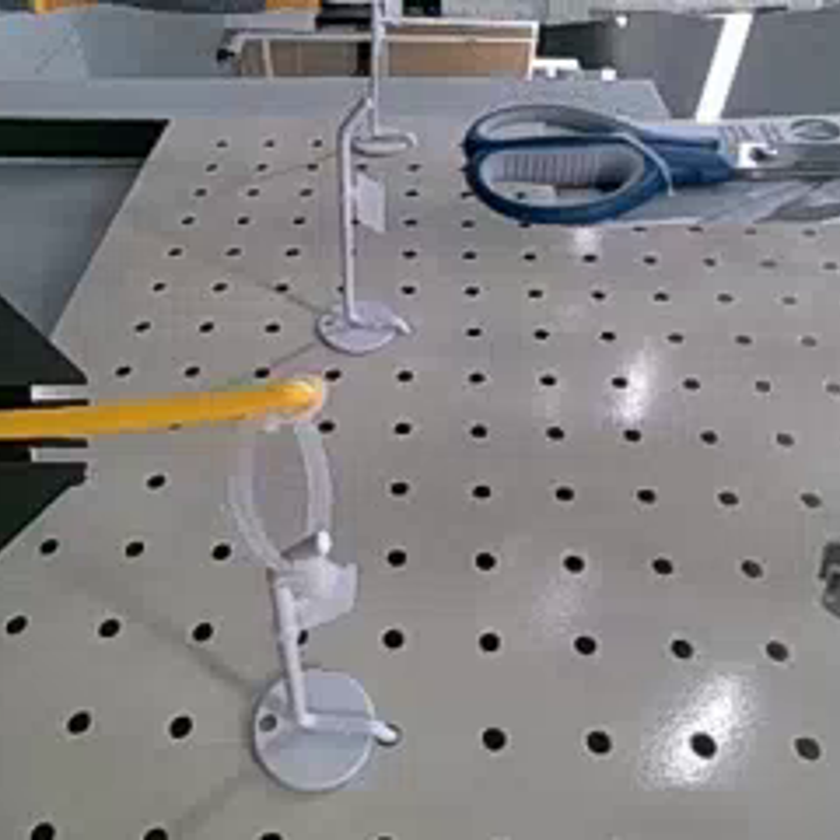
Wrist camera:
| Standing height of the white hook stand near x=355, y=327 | 66 millimetres. |
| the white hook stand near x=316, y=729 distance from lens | 205 millimetres. |
